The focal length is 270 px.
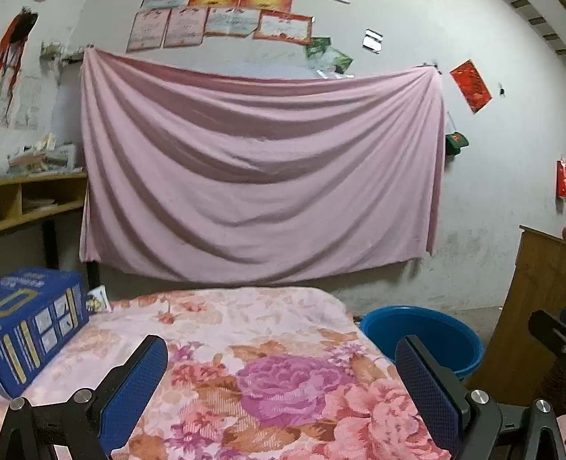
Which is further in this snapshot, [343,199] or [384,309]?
[343,199]

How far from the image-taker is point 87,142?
0.932 m

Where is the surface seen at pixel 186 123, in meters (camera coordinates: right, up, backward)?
(-0.418, 0.479, -1.083)

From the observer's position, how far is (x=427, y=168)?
1273mm

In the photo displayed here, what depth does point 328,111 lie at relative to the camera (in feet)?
3.856

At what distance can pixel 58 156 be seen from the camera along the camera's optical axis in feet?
2.834

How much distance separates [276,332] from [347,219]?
956 mm

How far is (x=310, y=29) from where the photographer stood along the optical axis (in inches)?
44.33

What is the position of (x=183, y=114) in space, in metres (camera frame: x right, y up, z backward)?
(-0.433, 0.520, -1.068)

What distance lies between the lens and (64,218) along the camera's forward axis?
3.548ft

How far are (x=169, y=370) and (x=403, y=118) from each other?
1.455m

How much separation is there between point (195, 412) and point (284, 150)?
3.676 feet

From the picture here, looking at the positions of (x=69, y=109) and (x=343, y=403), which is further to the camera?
(x=69, y=109)

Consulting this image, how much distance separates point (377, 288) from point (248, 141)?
1029 mm

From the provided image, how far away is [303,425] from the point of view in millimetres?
185

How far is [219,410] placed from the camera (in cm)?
19.3

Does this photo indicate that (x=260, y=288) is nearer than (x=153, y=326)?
No
